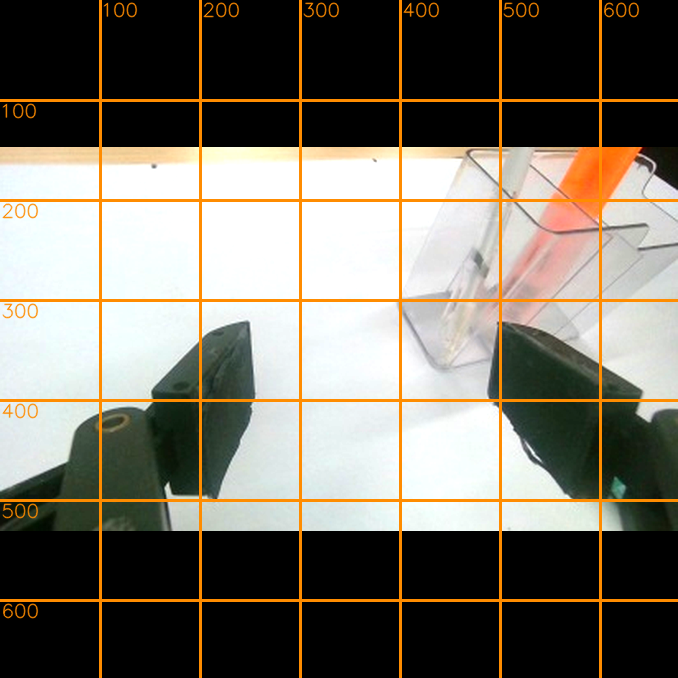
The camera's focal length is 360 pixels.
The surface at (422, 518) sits 6.3 in from the camera.
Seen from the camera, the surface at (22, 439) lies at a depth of 5.9 in.
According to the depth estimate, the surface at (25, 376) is 6.5 in from the camera.
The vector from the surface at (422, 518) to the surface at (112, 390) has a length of 6.2 in.
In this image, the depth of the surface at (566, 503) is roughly 7.0 in.
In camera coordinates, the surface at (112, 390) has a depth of 6.6 in.
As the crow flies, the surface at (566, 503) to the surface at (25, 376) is 10.6 in.
